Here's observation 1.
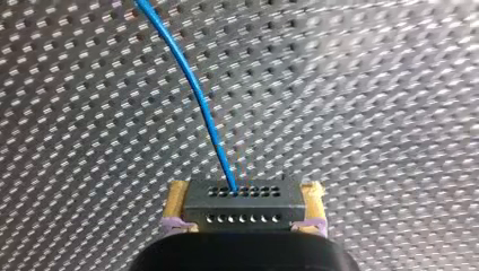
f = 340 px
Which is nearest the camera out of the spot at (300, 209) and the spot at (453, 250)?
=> the spot at (300, 209)
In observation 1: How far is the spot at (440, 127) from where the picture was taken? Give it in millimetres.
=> ~345 mm
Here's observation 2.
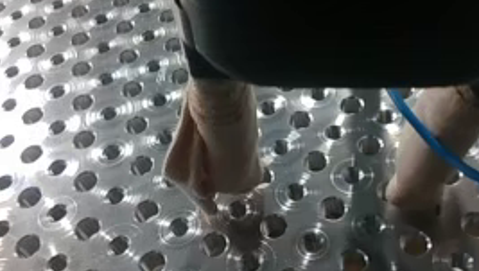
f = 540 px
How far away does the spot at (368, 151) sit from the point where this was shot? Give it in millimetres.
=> ~187 mm
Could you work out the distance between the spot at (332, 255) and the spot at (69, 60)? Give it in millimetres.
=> ~148 mm
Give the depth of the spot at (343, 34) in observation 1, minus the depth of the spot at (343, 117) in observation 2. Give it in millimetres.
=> 109 mm
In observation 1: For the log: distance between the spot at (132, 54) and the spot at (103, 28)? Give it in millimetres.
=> ~33 mm
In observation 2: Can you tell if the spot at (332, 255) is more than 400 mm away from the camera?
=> nope
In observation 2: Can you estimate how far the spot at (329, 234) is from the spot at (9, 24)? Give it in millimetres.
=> ~188 mm
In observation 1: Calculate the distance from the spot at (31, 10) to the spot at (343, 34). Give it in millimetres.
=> ~278 mm
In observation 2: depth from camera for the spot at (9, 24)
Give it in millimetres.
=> ~270 mm
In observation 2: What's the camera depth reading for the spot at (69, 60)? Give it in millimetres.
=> ~247 mm
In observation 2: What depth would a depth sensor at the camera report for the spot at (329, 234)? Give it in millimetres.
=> ~169 mm
